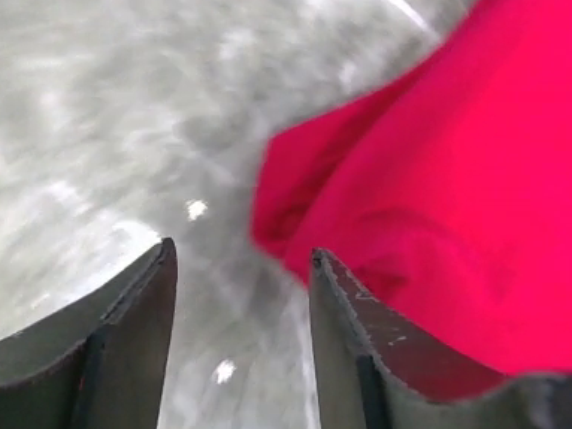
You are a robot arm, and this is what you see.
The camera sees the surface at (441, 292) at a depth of 22 cm.
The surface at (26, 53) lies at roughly 20 cm from the camera.
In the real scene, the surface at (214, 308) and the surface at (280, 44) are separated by 10 cm, point to point.
